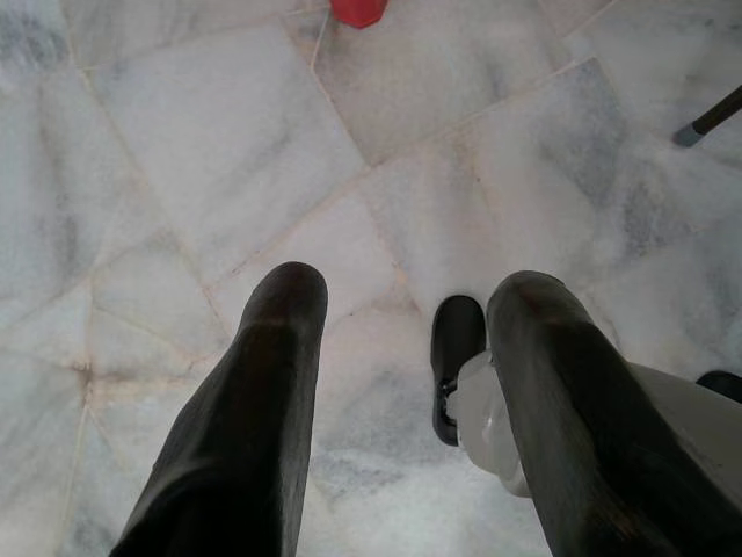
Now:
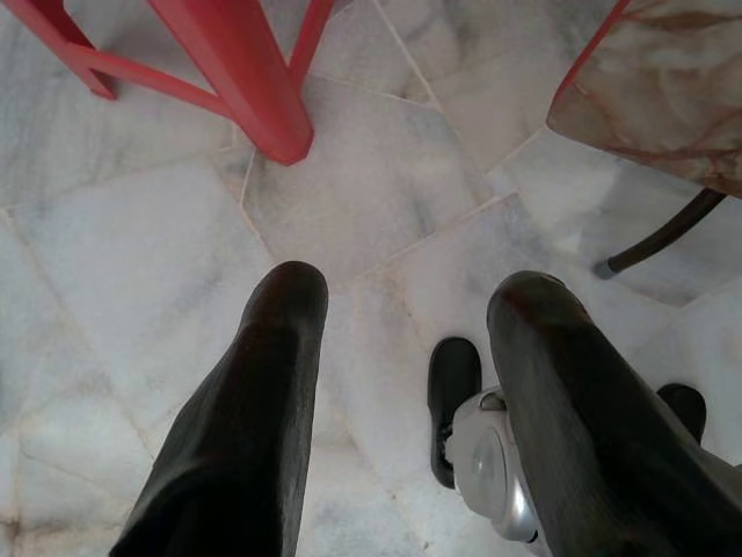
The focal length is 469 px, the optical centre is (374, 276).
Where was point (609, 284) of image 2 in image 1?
[690, 154]
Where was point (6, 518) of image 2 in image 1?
[79, 365]
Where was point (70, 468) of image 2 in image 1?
[138, 321]
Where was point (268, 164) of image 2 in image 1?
[341, 27]
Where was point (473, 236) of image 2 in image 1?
[548, 101]
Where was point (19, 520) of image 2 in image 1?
[90, 367]
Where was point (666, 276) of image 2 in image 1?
out of view
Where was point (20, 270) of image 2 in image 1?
[96, 130]
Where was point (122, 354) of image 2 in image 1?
[190, 213]
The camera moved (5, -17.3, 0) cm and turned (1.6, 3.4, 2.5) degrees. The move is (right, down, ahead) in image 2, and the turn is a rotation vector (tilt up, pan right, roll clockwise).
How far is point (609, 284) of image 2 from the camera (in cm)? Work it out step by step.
Match in image 1: (690, 154)
Lens distortion: small
Without the rotation = (690, 154) rotated by (-1.6, -3.4, -2.5) degrees = (644, 160)
Shift in y = 160 - 284 = -124 px
Pixels from centre = 160 - 276 = -116 px
Depth = (focal length · move down - pixels from centre · move ahead) / shift = (469 · (-17.3) - (-116) · 0) / (-124) = (-8113.7 - 0) / (-124) = -8113.7 / (-124) = 65.4 cm
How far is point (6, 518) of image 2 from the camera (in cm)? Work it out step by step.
Match in image 1: (79, 365)
Lens distortion: small
Without the rotation = (79, 365) rotated by (-1.6, -3.4, -2.5) degrees = (41, 397)
Shift in y = 397 - 518 = -121 px
Pixels from centre = 397 - 276 = 121 px
Depth = (focal length · move down - pixels from centre · move ahead) / shift = (469 · (-17.3) - 121 · 0) / (-121) = (-8113.7 - 0) / (-121) = -8113.7 / (-121) = 67.1 cm
